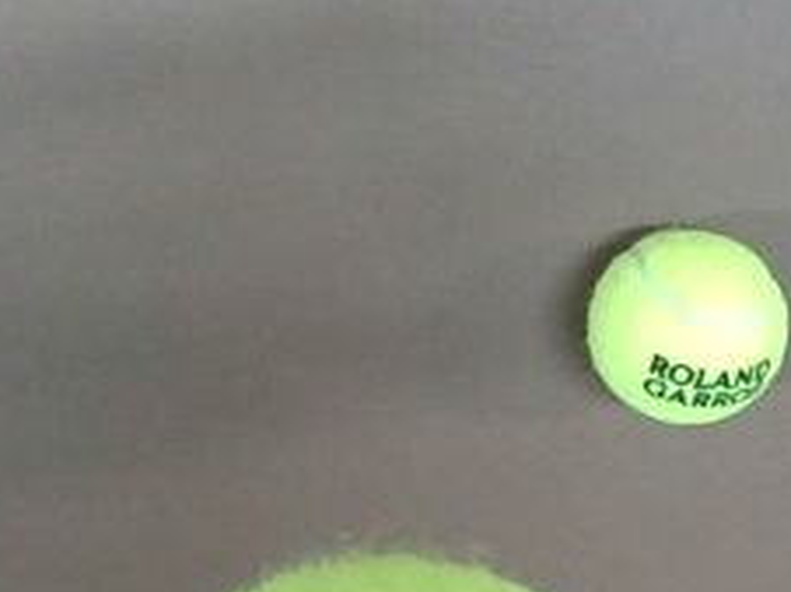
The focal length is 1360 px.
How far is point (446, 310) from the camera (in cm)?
50.0
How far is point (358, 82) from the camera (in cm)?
47.6
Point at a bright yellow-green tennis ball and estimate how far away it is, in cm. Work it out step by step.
Location: (687, 310)
Opposite edges: (589, 325), (785, 325)
Span in the image = 785 - 589 = 196 px
Real span: about 6.5 cm
Distance = focal length * real span / span in the image = 1360 * 6.5 / 196 = 45.1 cm
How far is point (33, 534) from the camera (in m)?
0.530
